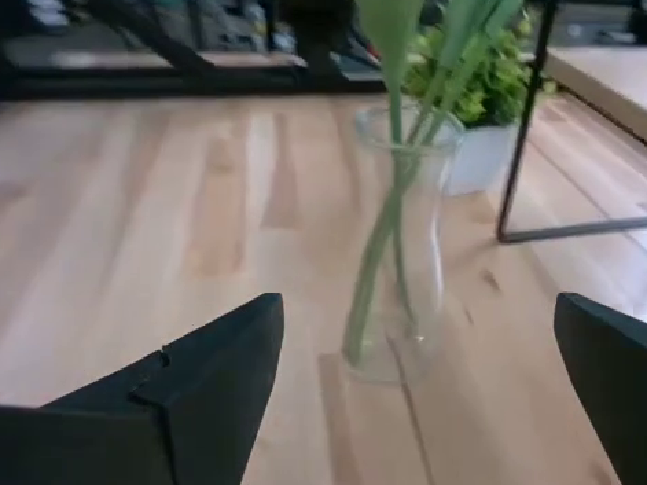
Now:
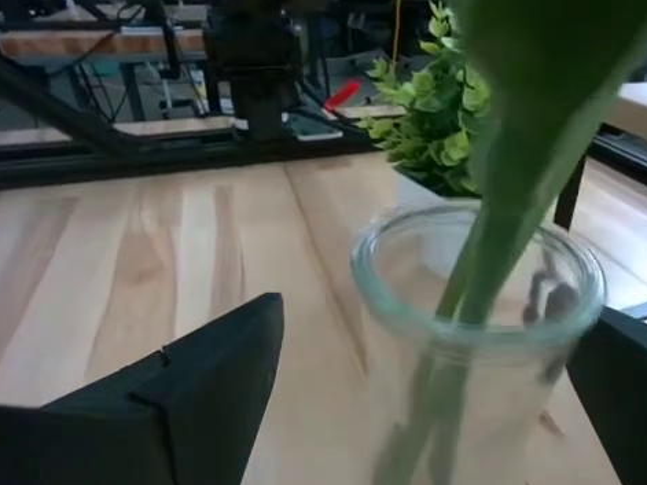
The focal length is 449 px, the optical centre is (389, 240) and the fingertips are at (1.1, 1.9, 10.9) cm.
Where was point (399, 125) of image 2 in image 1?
[417, 68]
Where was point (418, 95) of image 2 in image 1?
[431, 47]
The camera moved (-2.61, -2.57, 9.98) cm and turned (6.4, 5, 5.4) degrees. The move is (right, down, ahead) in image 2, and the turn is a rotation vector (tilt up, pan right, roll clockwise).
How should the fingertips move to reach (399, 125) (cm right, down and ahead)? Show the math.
Match in image 1: (417, 68)
Lens distortion: small
Without the rotation = (417, 68) rotated by (-6.4, -5, -5.4) degrees = (364, 123)
Disparity in x = 364 - 399 = -35 px
Pixels from centre = 364 - 389 = -25 px
Depth = (focal length × move right - pixels from centre × move ahead) / disparity = (449 × (-2.61) - (-25) × 9.98) / (-35) = (-1171.89 - (-249.5)) / (-35) = -922.39 / (-35) = 26.4 cm
Right of the camera = (x - centre x) × depth / focal length = (399 - 389) × 26.4 / 449 = 0.6 cm
Down from the camera = (y - centre y) × depth / focal length = (125 - 240) × 26.4 / 449 = -6.8 cm
Offset = (right, down, depth) - fingertips = (0.6, -6.8, 26.4) - (1.1, 1.9, 10.9) = (-0.5, -8.7, 15.5) cm
Between the fingers? no
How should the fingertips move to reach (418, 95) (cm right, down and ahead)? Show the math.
Match in image 1: (431, 47)
Lens distortion: small
Without the rotation = (431, 47) rotated by (-6.4, -5, -5.4) degrees = (376, 103)
Disparity in x = 376 - 418 = -42 px
Pixels from centre = 376 - 389 = -13 px
Depth = (focal length × move right - pixels from centre × move ahead) / disparity = (449 × (-2.61) - (-13) × 9.98) / (-42) = (-1171.89 - (-129.74)) / (-42) = -1042.15 / (-42) = 24.8 cm
Right of the camera = (x - centre x) × depth / focal length = (418 - 389) × 24.8 / 449 = 1.6 cm
Down from the camera = (y - centre y) × depth / focal length = (95 - 240) × 24.8 / 449 = -8.0 cm
Offset = (right, down, depth) - fingertips = (1.6, -8.0, 24.8) - (1.1, 1.9, 10.9) = (0.5, -9.9, 13.9) cm
Between the fingers? no
